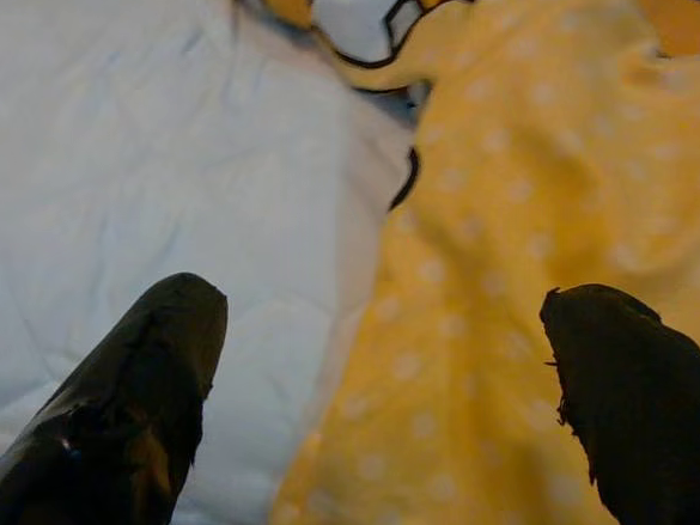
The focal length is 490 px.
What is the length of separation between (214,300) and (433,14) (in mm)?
250

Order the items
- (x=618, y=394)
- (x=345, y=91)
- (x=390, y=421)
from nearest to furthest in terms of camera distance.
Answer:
(x=618, y=394), (x=390, y=421), (x=345, y=91)

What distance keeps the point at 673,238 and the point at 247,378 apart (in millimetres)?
189

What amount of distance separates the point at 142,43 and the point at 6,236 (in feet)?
0.591

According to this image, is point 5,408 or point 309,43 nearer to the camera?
point 5,408

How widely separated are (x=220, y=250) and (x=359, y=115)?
13.3 centimetres

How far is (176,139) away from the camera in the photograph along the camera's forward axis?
0.297 m

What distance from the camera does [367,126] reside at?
312mm

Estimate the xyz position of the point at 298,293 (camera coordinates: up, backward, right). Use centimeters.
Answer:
(-1.6, -24.6, -2.6)

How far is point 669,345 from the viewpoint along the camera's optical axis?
74mm

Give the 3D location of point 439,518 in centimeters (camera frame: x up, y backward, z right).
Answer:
(-10.1, -19.3, 3.5)

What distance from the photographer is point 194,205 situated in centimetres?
26.9

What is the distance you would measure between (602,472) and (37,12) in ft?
1.513

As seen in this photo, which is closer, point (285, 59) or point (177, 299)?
point (177, 299)

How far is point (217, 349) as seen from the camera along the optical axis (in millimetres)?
97

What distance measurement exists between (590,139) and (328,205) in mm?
135

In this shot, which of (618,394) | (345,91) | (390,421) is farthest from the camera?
(345,91)

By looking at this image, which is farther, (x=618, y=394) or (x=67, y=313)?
(x=67, y=313)

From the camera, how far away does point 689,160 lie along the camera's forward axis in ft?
0.653

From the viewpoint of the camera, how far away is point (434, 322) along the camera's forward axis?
211mm

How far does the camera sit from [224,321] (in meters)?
0.105

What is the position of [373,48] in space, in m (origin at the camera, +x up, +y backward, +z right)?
(0.139, -0.313, 0.015)

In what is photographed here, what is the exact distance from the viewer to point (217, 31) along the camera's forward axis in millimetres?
368
